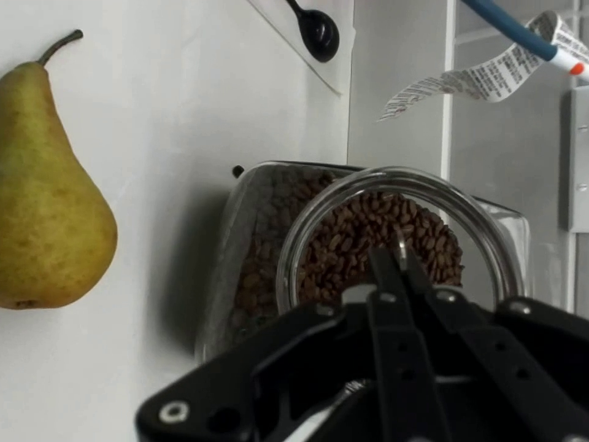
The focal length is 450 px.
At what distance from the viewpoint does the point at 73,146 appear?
0.820ft

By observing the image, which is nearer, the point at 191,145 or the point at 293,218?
the point at 293,218

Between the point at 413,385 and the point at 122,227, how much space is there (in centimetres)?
22.8

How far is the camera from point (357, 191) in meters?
0.229

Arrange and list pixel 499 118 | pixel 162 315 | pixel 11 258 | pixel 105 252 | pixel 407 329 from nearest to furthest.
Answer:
pixel 407 329, pixel 11 258, pixel 105 252, pixel 162 315, pixel 499 118

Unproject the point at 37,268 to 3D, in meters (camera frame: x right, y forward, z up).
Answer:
(-0.100, 0.180, -0.019)

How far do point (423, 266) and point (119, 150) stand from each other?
216mm

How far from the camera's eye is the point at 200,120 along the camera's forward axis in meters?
0.318

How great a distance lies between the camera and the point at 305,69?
41.5 centimetres

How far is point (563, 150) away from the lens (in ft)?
1.166

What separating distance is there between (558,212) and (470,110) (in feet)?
0.389

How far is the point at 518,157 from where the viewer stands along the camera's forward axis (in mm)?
377

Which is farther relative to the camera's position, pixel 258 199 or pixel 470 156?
pixel 470 156

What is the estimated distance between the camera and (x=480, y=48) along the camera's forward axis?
412 mm

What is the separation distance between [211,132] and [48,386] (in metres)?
0.186

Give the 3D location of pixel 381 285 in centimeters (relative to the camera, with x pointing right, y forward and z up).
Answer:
(2.6, 13.5, -1.9)

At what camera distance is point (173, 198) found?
11.86 inches
